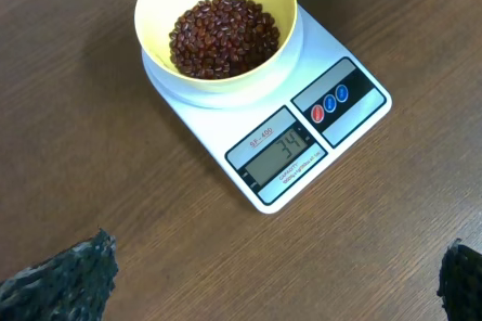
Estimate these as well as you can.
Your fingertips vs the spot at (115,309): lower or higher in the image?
Higher.
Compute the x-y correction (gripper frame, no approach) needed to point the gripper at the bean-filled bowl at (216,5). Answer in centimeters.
5.7 centimeters left, 4.0 centimeters up.
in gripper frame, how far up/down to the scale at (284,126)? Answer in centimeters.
5.1 centimeters down.
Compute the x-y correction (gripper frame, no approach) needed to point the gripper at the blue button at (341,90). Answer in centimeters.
5.2 centimeters right, 2.8 centimeters down.
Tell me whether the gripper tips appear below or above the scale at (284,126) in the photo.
Below.
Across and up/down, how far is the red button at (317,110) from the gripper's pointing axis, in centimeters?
3.0 centimeters right, 4.1 centimeters down.
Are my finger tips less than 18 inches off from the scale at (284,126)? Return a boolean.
True
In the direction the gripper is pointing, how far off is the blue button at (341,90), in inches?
About 8.8 inches.
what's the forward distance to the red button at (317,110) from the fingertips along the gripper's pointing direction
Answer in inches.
About 8.3 inches.
